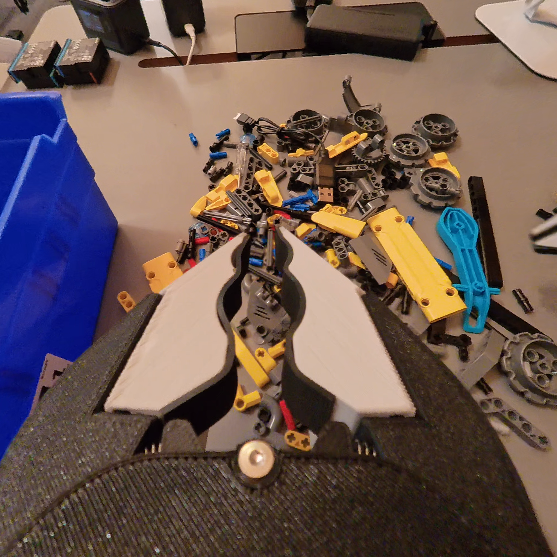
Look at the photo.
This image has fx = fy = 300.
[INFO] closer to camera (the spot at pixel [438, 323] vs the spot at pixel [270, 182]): the spot at pixel [438, 323]
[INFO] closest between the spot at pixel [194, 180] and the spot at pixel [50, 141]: the spot at pixel [50, 141]
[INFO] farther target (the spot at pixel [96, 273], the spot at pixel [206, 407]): the spot at pixel [96, 273]
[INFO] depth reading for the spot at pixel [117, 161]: 27 cm
